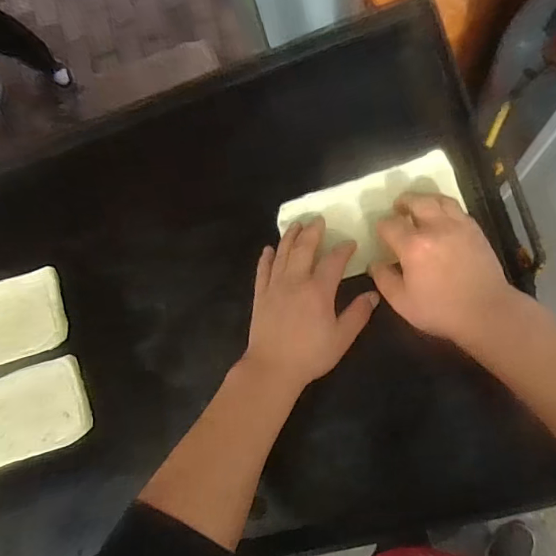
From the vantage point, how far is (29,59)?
2.197 m

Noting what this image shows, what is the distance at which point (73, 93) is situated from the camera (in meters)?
2.367

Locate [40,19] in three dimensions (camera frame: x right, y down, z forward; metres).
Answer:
(-1.140, -1.230, 2.463)

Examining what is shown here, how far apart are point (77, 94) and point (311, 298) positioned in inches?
91.66

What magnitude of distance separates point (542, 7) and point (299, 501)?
3.209 ft

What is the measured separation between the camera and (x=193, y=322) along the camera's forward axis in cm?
50.1

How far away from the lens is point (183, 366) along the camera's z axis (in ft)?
1.611

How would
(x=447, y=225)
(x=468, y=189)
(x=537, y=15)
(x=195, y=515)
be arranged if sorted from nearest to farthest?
(x=195, y=515), (x=447, y=225), (x=468, y=189), (x=537, y=15)

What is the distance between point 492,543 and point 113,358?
3.963ft

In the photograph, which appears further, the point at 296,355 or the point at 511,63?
the point at 511,63

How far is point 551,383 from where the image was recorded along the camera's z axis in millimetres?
283

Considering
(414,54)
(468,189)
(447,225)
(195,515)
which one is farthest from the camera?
(414,54)

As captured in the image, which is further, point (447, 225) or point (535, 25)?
point (535, 25)

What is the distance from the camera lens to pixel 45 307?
525 mm

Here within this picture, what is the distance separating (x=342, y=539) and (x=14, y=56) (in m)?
2.434

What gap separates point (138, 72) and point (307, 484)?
6.122ft

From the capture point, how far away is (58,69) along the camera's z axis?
2.292 metres

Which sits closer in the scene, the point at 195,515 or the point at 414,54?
the point at 195,515

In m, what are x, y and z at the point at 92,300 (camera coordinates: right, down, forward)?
(-0.212, 0.030, 0.547)

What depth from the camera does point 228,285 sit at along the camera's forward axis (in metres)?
0.516

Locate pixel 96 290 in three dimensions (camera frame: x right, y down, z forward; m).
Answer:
(-0.208, 0.018, 0.550)

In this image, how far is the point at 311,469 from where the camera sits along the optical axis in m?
0.442

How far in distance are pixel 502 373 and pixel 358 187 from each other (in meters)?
0.235
